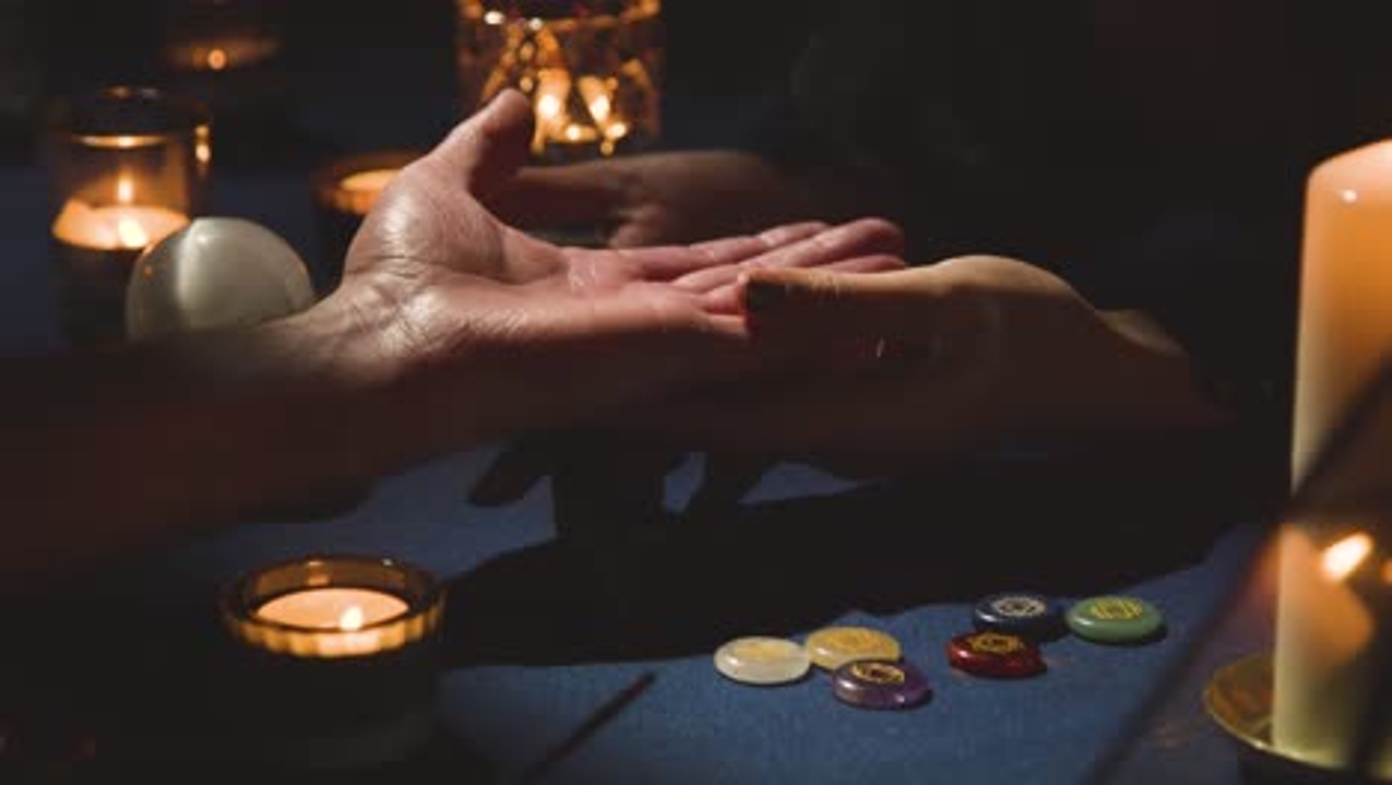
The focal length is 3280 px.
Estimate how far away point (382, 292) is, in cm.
93.7
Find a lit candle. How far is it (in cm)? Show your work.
Location: (334, 661)
Opposite edges: (227, 712), (441, 608)
Apparent size = sqrt((441 - 227)^2 + (712 - 608)^2) = 238 px
True size: about 5.9 cm
Distance = focal length * true size / apparent size = 3280 * 5.9 / 238 = 81.3 cm
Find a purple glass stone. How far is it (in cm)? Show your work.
Location: (881, 685)
Opposite edges: (834, 682), (929, 691)
Apparent size = sqrt((929 - 834)^2 + (691 - 682)^2) = 95 px
True size: about 2.5 cm
Distance = focal length * true size / apparent size = 3280 * 2.5 / 95 = 86.3 cm
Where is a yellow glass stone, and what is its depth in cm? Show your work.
Location: (849, 646)
Opposite edges: (807, 649), (899, 646)
Apparent size = sqrt((899 - 807)^2 + (649 - 646)^2) = 92 px
True size: about 2.5 cm
Distance = focal length * true size / apparent size = 3280 * 2.5 / 92 = 89.1 cm
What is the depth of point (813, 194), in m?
1.23
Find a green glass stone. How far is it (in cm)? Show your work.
Location: (1116, 619)
Opposite edges: (1069, 616), (1164, 622)
Apparent size = sqrt((1164 - 1069)^2 + (622 - 616)^2) = 95 px
True size: about 2.6 cm
Distance = focal length * true size / apparent size = 3280 * 2.6 / 95 = 89.8 cm
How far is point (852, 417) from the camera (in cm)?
98.3
